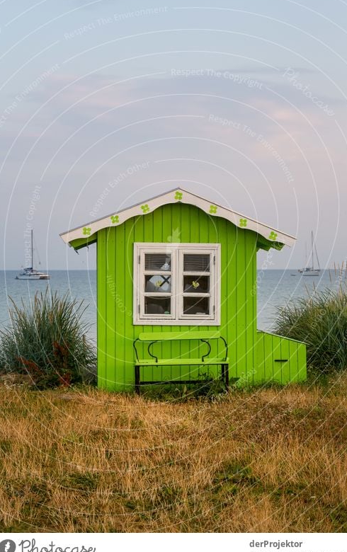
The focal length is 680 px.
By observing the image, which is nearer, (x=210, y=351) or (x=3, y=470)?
(x=3, y=470)

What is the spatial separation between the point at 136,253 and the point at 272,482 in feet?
16.3

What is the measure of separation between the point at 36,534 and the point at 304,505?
2.27 m

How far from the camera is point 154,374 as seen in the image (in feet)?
34.6

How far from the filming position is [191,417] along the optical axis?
851cm

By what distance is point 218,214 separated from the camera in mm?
10450

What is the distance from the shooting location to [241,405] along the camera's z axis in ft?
29.8

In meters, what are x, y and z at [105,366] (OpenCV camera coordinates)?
(-1.05, 1.40, 10.55)

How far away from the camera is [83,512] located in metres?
5.68

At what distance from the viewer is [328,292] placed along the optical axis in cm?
1362

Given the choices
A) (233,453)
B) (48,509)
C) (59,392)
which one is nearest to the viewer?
(48,509)

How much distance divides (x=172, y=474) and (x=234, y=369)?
4.27 m

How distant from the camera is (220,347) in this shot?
10.7 m

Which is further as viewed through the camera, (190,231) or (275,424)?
(190,231)

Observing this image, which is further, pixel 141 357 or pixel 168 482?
pixel 141 357

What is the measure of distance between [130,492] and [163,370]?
4475 mm

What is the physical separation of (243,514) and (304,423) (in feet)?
9.25

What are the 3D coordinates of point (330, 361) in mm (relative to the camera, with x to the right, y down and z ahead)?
(2829, 1539, 12252)

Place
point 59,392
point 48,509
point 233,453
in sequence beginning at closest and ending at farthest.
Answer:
point 48,509
point 233,453
point 59,392

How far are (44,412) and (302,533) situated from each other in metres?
4.65

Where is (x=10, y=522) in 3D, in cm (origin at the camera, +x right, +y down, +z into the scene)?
(-133, 201, 555)

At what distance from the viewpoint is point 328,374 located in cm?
1184

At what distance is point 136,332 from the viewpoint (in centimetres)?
1053
